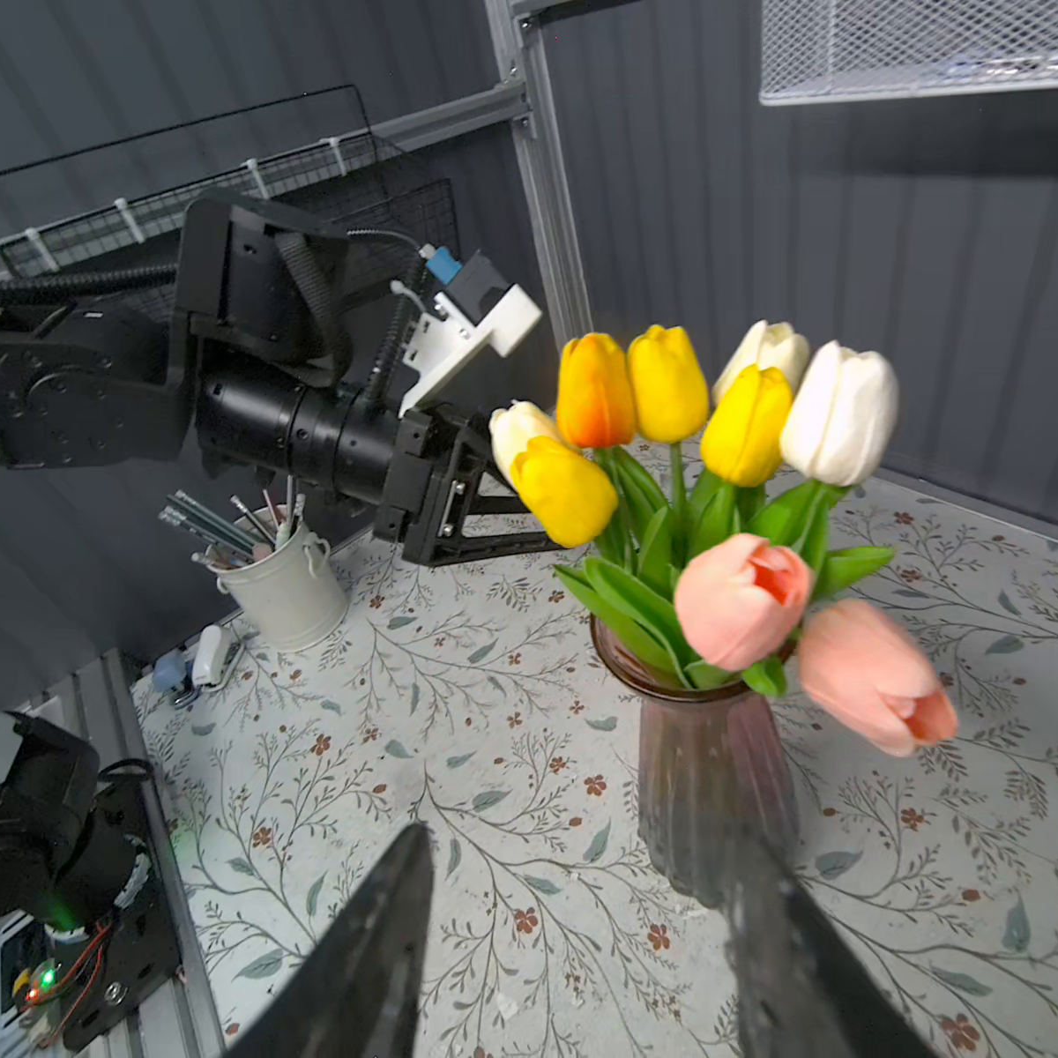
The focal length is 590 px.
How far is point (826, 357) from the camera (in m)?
0.200
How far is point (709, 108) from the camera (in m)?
0.618
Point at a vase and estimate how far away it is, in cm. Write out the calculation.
Location: (714, 787)
Edges: (638, 767), (778, 733)
Size in pixels = sqrt((778 - 638)^2 + (767 - 733)^2) = 144 px
Real size ≈ 7.8 cm
Depth = focal length * real size / size in pixels = 590 * 7.8 / 144 = 32.0 cm
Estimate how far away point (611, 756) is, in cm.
46.5
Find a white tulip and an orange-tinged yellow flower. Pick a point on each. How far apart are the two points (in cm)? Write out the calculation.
White tulip: pixel (844, 416), depth ≈ 19.6 cm
Orange-tinged yellow flower: pixel (597, 402), depth ≈ 23.8 cm
Gap across the image ≈ 8.2 cm
Depth gap = 23.8 - 19.6 = 4.2 cm
Total distance = sqrt(gap across the image^2 + depth gap^2) = sqrt(8.2^2 + 4.2^2) = 9.2 cm
